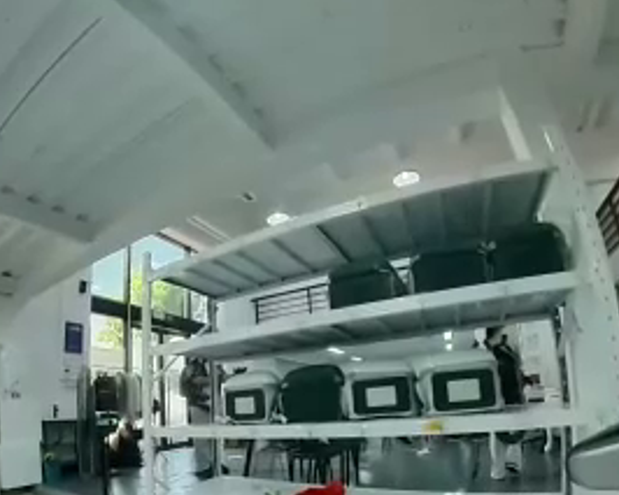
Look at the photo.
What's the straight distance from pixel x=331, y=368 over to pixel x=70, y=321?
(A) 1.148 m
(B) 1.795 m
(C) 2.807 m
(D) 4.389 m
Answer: (D) 4.389 m
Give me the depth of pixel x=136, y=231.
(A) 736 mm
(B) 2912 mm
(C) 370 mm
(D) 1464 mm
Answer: (B) 2912 mm
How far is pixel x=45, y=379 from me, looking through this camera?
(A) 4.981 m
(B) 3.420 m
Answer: (B) 3.420 m
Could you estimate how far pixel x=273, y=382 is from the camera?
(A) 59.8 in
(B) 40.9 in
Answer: (A) 59.8 in
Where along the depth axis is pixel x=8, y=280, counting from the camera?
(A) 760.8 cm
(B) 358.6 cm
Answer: (B) 358.6 cm
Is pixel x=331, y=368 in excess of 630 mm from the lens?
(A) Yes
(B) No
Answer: (A) Yes
